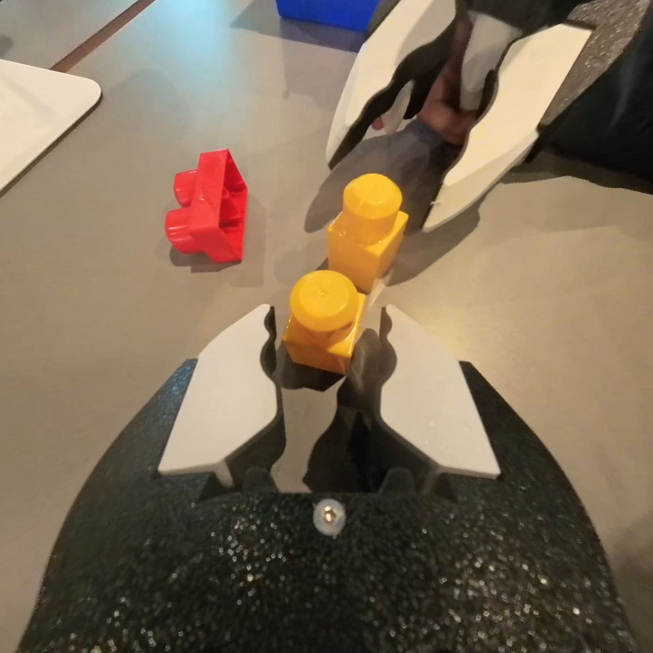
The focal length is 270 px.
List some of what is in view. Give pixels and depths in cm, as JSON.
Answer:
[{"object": "red block", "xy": [208, 212], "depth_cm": 15.4}]

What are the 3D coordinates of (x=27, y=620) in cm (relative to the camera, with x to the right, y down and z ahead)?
(-12.4, 12.2, 11.3)

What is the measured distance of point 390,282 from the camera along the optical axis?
17.2cm

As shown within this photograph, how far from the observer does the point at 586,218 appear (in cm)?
18.7

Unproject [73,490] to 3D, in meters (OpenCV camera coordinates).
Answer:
(-0.121, 0.079, 0.131)

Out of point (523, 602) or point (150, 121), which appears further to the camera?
point (150, 121)

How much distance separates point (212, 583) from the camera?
4.2 centimetres

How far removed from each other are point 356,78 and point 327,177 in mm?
74

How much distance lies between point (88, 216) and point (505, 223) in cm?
29.3

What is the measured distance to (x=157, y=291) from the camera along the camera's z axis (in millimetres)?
172

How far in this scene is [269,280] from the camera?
0.571 feet

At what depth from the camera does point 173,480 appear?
59 millimetres

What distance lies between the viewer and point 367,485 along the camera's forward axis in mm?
130

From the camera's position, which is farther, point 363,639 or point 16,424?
point 16,424

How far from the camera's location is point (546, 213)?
7.46 inches

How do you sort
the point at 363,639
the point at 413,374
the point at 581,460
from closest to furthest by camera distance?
the point at 363,639 → the point at 413,374 → the point at 581,460

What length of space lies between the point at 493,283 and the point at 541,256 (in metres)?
0.04

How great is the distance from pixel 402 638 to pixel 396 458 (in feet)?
0.12
